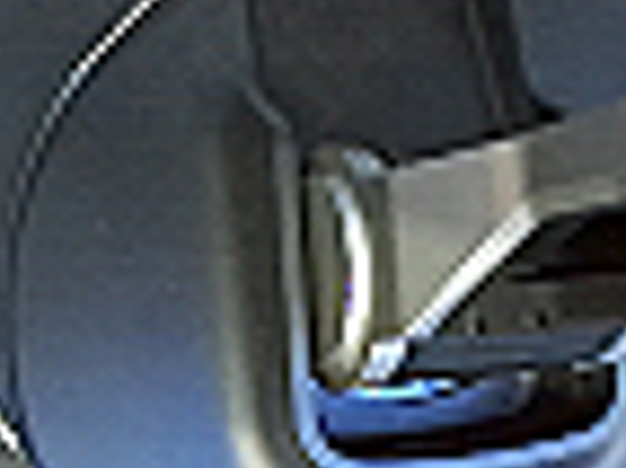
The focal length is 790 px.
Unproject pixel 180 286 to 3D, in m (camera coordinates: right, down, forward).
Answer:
(-0.069, 0.028, 0.411)

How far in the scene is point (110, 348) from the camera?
39.0cm

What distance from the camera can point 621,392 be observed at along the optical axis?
46.5cm

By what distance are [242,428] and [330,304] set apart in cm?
8.3

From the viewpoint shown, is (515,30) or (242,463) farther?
(515,30)

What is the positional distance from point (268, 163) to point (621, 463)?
0.935 feet

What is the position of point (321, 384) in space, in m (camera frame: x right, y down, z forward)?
(0.004, 0.076, 0.397)

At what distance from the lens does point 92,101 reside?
16.56 inches

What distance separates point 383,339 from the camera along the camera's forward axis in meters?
0.356

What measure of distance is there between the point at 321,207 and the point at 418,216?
68 mm

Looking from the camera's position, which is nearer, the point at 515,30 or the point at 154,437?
the point at 154,437

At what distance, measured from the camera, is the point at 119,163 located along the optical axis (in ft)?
1.367

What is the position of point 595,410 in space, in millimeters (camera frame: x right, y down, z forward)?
(168, 106, 471)

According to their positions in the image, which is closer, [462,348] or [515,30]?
[462,348]

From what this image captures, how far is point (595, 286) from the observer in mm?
274

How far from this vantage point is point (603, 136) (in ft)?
0.838

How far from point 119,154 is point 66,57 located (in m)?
0.059

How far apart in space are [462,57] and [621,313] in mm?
328

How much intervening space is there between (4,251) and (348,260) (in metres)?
0.169

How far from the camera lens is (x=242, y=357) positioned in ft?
1.352

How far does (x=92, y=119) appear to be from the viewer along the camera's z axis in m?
0.418
